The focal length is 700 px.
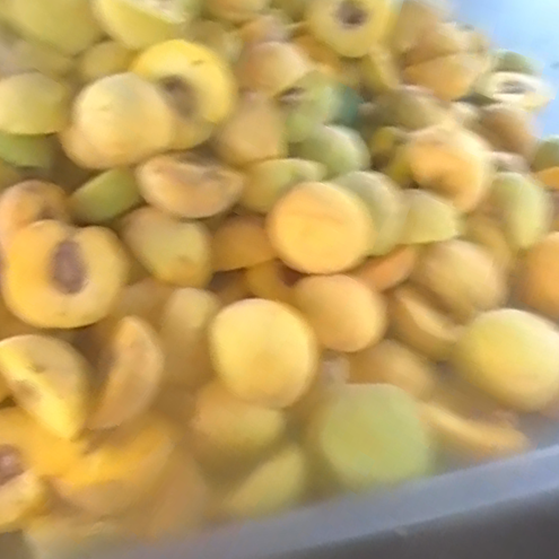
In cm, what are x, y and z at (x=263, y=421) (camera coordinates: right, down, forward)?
(-1.0, 8.7, 43.7)

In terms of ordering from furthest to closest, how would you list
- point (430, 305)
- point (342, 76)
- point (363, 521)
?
point (342, 76) → point (430, 305) → point (363, 521)

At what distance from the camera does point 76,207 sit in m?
0.487

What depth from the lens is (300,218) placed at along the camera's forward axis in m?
0.462

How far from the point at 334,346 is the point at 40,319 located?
188mm

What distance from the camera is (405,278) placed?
1.723 feet

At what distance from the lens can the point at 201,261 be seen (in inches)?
18.97

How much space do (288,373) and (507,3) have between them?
74.3 cm

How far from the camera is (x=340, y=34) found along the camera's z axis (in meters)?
0.599

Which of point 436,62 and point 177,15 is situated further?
point 436,62

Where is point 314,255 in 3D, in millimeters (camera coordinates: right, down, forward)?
(23, -16, 471)

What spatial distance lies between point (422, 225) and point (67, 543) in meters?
0.307

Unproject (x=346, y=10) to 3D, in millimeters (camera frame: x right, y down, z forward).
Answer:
(59, -236, 602)

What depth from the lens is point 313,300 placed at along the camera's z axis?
479 millimetres

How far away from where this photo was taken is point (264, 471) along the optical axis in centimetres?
42.1

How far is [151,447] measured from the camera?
418 millimetres

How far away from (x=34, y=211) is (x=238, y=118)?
15.3 cm

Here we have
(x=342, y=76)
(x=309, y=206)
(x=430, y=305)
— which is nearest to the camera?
(x=309, y=206)

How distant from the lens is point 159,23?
1.578 feet

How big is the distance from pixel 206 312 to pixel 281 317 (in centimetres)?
4.8

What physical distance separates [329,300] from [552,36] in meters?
0.589

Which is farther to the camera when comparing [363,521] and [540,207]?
[540,207]
